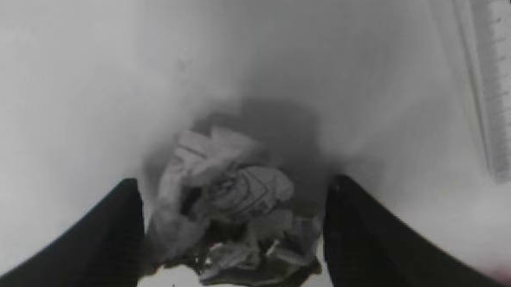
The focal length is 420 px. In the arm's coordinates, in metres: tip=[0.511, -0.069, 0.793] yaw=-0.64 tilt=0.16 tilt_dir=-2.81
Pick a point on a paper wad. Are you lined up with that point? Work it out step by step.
Paper wad: pixel (232, 221)
Going straight down, the gripper lands at: (231, 189)
Gap right in the picture ≈ 0.002 m
Gap up in the picture ≈ 0.006 m, ignoring height (the point only appears below the landing spot because of the viewpoint)
Picture right, in the arm's axes = (cos(yaw), sin(yaw)) = (cos(-0.64), sin(-0.64)) = (0.802, -0.597)
Picture up, in the arm's axes = (-sin(yaw), cos(yaw)) = (0.597, 0.802)
Move = gap right * picture right + gap up * picture up = 0.002 * (0.802, -0.597) + 0.006 * (0.597, 0.802) = (0.005, 0.004) m
New position = tip + move = (0.511, -0.069) + (0.005, 0.004) = (0.516, -0.065) m
Length of the move = sqrt(0.005^2 + 0.004^2) = 0.006 m
Lined up (within 0.02 m)? 0.006 < 0.02, so yes
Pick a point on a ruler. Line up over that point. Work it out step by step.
Ruler: pixel (485, 39)
Going straight down, the gripper lands at: (231, 189)
Gap right in the picture ≈ 0.057 m
Gap up in the picture ≈ 0.047 m
Picture right, in the arm's axes = (cos(yaw), sin(yaw)) = (cos(-0.64), sin(-0.64)) = (0.802, -0.597)
Picture up, in the arm's axes = (-sin(yaw), cos(yaw)) = (0.597, 0.802)
Move = gap right * picture right + gap up * picture up = 0.057 * (0.802, -0.597) + 0.047 * (0.597, 0.802) = (0.074, 0.004) m
New position = tip + move = (0.511, -0.069) + (0.074, 0.004) = (0.585, -0.065) m
Length of the move = sqrt(0.074^2 + 0.004^2) = 0.074 m
Lined up before the move (within 0.02 m)? 0.074 >= 0.02, so no
